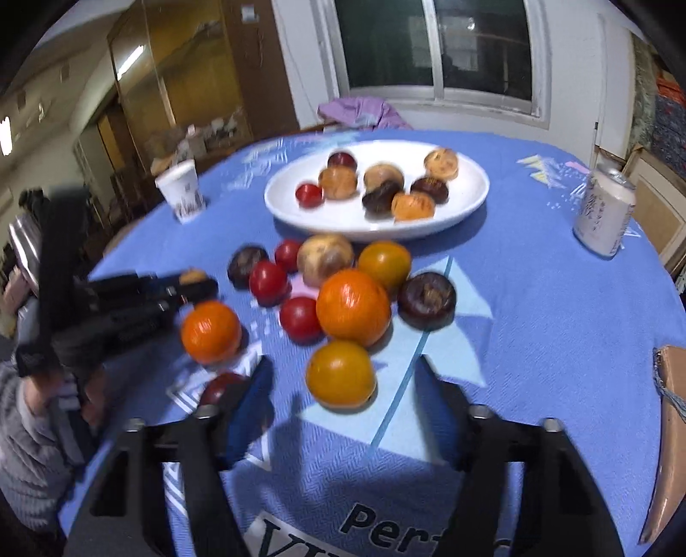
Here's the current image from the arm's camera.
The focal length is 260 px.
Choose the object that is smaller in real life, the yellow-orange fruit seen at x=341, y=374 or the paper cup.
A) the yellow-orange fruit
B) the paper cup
A)
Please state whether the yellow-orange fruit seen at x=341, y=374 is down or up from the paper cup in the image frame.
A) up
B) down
B)
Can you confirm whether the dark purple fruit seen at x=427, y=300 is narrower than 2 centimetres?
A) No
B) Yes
A)
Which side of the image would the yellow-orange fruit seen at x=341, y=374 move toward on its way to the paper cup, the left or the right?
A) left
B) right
A)
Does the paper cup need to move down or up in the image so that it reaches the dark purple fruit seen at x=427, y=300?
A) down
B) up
A)
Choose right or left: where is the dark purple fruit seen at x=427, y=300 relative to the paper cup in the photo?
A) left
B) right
B)
